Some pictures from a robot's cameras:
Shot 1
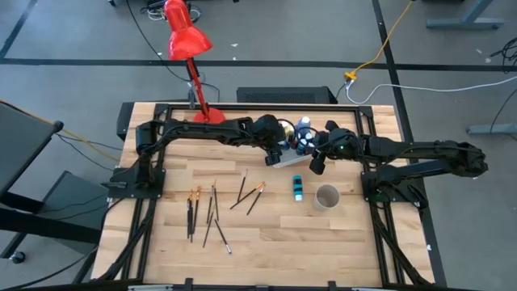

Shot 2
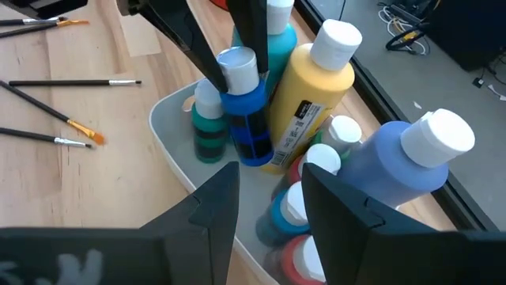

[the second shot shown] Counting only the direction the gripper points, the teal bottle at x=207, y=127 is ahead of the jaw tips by 11.8 cm.
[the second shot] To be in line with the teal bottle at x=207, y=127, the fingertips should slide 4.9 cm to the left.
